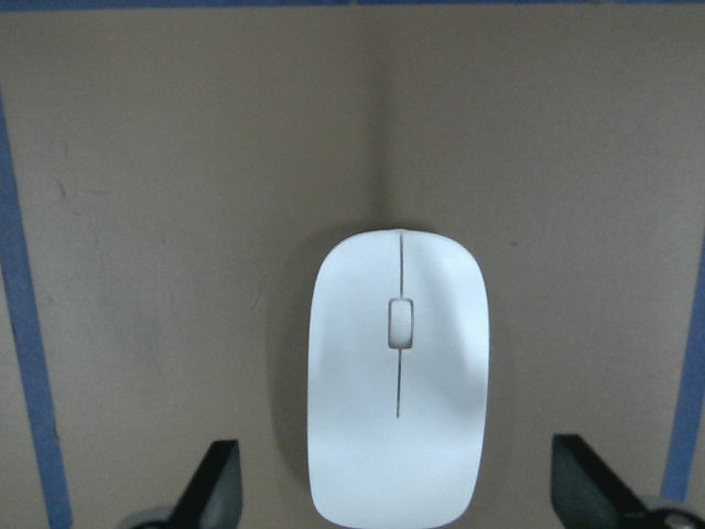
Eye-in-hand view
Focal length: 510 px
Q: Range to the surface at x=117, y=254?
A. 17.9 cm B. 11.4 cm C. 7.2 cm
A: A
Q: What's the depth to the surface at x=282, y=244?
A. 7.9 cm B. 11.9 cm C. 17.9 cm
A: C
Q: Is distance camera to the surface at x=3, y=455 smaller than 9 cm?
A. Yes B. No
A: B
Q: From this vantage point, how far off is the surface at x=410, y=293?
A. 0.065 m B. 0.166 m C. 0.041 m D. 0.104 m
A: B
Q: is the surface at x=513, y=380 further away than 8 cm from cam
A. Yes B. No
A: A
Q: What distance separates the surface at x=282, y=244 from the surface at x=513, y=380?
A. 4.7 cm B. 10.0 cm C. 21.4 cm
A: B
